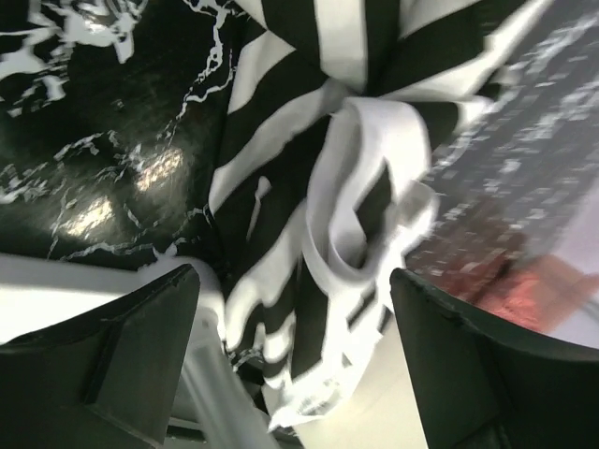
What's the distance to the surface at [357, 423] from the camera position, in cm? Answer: ~36.0 centimeters
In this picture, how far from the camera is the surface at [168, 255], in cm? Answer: ~19.1 centimeters
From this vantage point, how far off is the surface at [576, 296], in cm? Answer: ~70.2 centimeters
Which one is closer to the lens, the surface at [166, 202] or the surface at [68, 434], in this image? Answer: the surface at [68, 434]
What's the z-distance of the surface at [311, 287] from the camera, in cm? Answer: ~16.4 centimeters
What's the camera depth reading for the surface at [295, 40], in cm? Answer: ~13.6 centimeters
